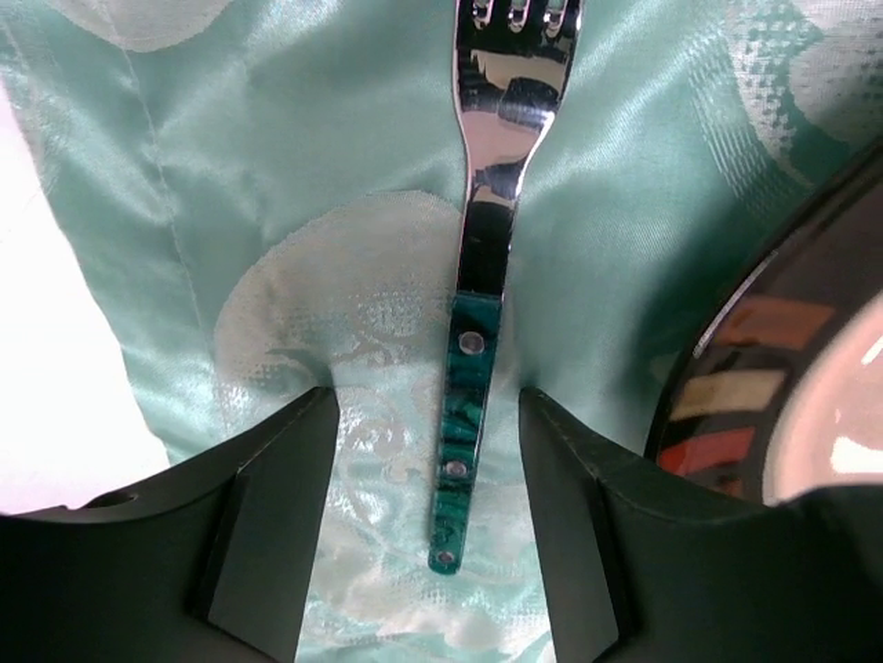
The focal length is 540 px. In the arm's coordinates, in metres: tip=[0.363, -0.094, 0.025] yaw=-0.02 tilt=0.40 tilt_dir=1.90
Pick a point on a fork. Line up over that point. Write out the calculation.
Fork: pixel (513, 47)
Spot straight below the gripper: (425, 393)
Gap right in the picture ≈ 0.020 m
Gap up in the picture ≈ 0.085 m
Picture right, in the arm's axes = (cos(yaw), sin(yaw)) = (cos(-0.02), sin(-0.02)) = (1.000, -0.020)
Picture up, in the arm's axes = (-sin(yaw), cos(yaw)) = (0.020, 1.000)
Move = gap right × picture right + gap up × picture up = 0.020 × (1.000, -0.020) + 0.085 × (0.020, 1.000) = (0.022, 0.085) m
New position = tip + move = (0.363, -0.094) + (0.022, 0.085) = (0.385, -0.009) m
Distance to move = √(0.022² + 0.085²) = 0.088 m
Already lined up (within 0.02 m)? 0.088 ≥ 0.02, so no
